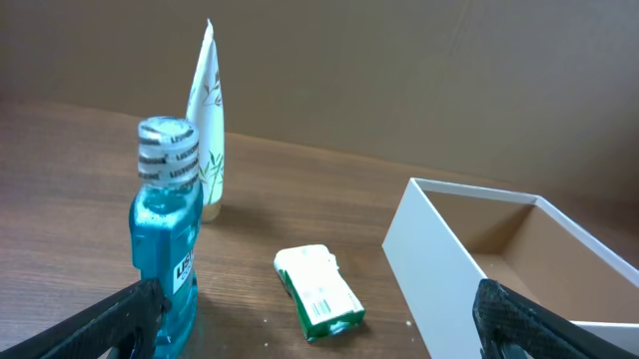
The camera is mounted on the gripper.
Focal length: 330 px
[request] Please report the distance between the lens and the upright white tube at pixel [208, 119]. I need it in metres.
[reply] approximately 0.320 m
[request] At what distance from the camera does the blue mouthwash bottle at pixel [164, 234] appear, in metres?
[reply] approximately 0.173 m
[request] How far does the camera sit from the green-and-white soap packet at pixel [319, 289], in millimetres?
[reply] approximately 289 mm
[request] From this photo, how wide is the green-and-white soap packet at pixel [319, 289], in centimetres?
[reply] approximately 5.0 cm
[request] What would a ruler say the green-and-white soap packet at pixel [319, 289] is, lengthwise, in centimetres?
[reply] approximately 9.0 cm
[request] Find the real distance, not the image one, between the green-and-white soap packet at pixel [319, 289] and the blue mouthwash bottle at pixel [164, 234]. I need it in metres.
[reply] approximately 0.158 m
